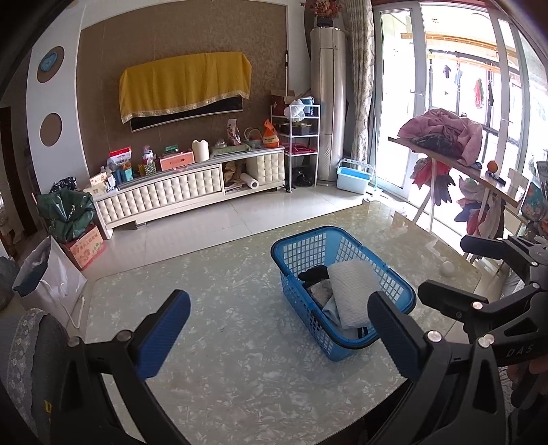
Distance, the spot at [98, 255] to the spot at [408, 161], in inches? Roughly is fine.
Around 111 inches

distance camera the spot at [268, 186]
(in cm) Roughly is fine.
Around 189 centimeters

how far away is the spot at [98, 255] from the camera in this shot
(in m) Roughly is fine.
Around 1.17 meters

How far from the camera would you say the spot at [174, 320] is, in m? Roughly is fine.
Around 0.08 meters

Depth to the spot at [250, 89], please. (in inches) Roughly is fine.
Around 62 inches

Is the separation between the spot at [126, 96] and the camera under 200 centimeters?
Yes

